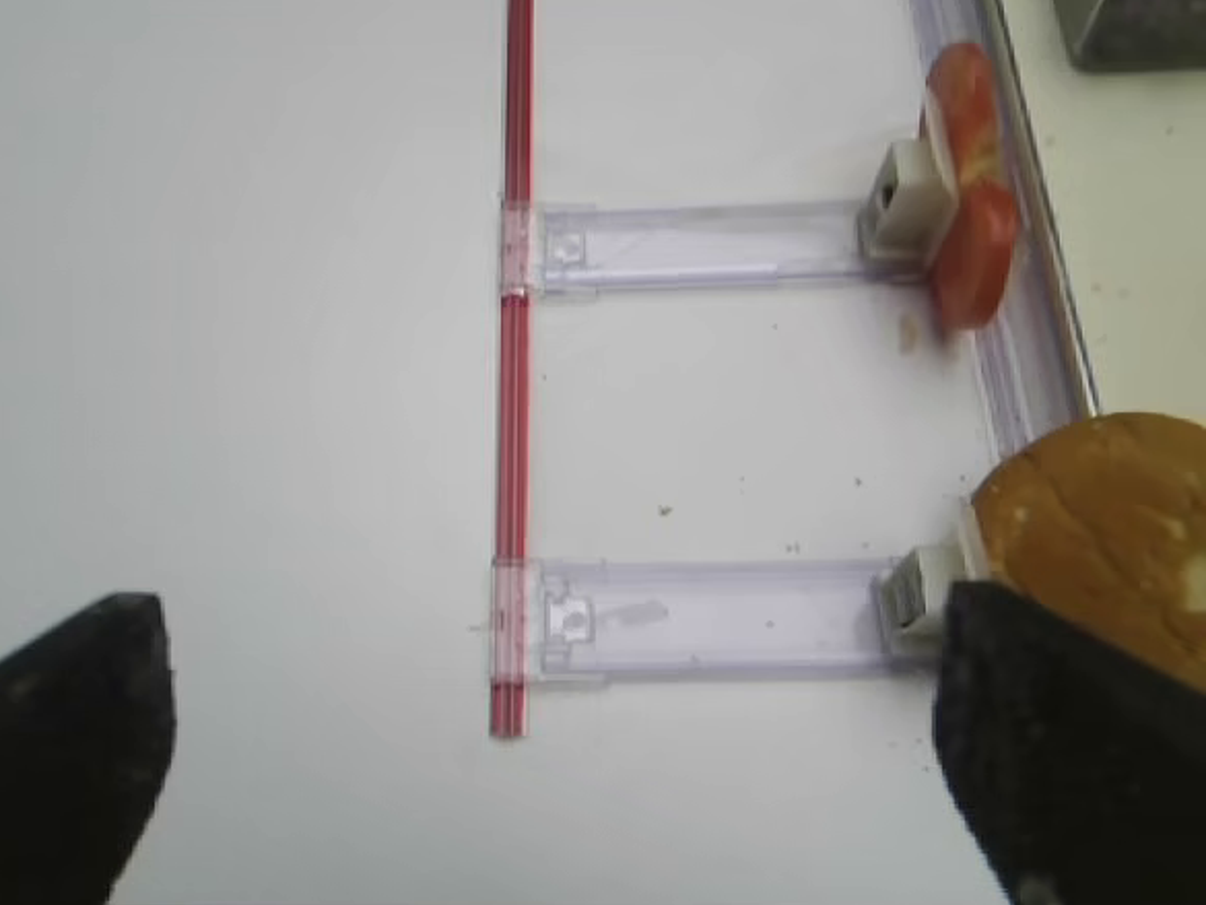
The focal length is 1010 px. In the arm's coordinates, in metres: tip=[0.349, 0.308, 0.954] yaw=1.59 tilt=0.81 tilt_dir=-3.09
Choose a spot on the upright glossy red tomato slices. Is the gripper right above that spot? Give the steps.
Upright glossy red tomato slices: pixel (967, 217)
Spot straight below the gripper: (569, 803)
Gap right in the picture ≈ 0.125 m
Gap up in the picture ≈ 0.163 m
Picture right, in the arm's axes = (cos(yaw), sin(yaw)) = (cos(1.59), sin(1.59)) = (-0.019, 1.000)
Picture up, in the arm's axes = (-sin(yaw), cos(yaw)) = (-1.000, -0.019)
Move = gap right × picture right + gap up × picture up = 0.125 × (-0.019, 1.000) + 0.163 × (-1.000, -0.019) = (-0.165, 0.122) m
Goal = tip + move = (0.349, 0.308) + (-0.165, 0.122) = (0.184, 0.430) m
Distance to move = √((-0.165)² + 0.122²) = 0.205 m
Lined up (within 0.02 m)? 0.205 ≥ 0.02, so no
